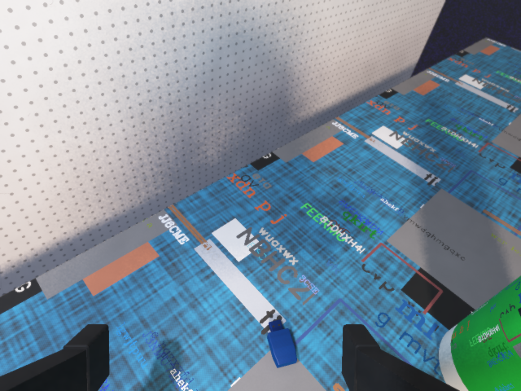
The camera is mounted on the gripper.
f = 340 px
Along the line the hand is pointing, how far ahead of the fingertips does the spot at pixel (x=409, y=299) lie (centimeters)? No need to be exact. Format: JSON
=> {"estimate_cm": 9}
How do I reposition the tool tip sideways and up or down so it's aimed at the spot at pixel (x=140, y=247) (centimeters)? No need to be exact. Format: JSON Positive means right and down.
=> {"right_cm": -7, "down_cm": -2}
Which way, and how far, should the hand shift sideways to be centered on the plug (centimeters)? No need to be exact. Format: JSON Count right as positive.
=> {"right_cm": 3}
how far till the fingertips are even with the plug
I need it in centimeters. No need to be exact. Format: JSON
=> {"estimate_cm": 6}
